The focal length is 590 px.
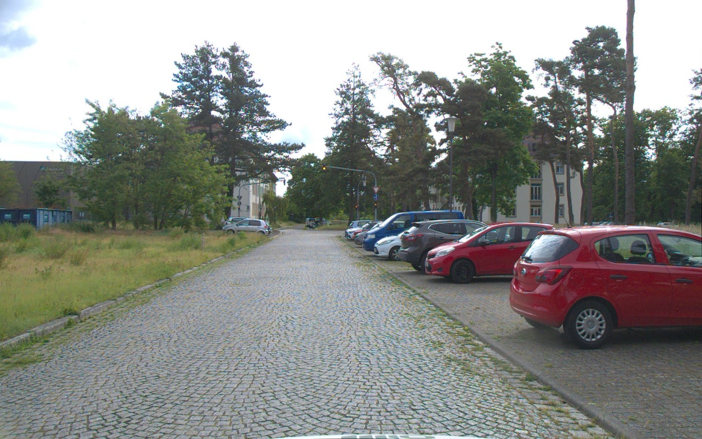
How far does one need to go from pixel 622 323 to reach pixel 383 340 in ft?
9.93

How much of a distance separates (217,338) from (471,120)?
4410 cm

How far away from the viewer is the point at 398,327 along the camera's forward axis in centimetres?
859

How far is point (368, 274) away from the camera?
17.2m

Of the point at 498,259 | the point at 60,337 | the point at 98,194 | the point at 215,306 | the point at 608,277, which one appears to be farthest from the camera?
the point at 98,194

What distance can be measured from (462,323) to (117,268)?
11363mm

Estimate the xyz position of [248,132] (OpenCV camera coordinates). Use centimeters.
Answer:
(-1303, -955, 7117)

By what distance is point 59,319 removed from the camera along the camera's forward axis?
8934 millimetres

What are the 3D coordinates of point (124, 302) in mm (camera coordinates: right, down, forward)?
(-4529, 1605, 11530)

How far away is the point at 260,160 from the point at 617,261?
2556 inches

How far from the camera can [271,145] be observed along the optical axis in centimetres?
7388

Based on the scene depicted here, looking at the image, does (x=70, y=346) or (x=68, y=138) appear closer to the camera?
(x=70, y=346)

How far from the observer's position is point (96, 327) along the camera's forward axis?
28.9 feet

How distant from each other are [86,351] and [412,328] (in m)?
4.35

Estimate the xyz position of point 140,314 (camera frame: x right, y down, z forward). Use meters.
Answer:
(-3.60, 1.57, 9.84)

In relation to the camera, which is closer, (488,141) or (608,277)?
(608,277)

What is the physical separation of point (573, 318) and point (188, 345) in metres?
4.82

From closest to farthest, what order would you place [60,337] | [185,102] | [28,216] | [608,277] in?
[608,277] < [60,337] < [28,216] < [185,102]

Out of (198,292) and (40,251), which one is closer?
(198,292)

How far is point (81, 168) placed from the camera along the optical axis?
1741 inches

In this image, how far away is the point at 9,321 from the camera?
8016 mm

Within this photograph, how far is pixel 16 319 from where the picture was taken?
27.3 ft

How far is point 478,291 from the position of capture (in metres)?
13.1
